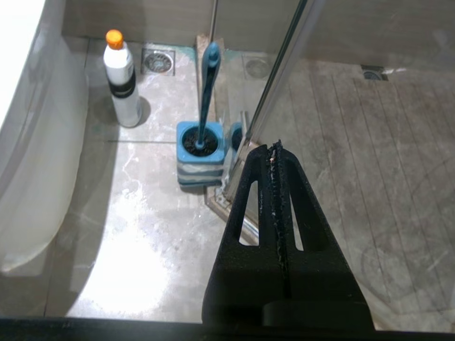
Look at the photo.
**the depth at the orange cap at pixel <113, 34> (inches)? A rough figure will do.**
about 24 in

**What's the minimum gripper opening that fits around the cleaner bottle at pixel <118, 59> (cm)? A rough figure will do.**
about 6 cm

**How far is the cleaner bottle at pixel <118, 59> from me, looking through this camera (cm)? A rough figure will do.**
about 64 cm

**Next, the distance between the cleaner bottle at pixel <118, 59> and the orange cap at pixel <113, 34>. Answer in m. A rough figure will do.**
about 0.05 m

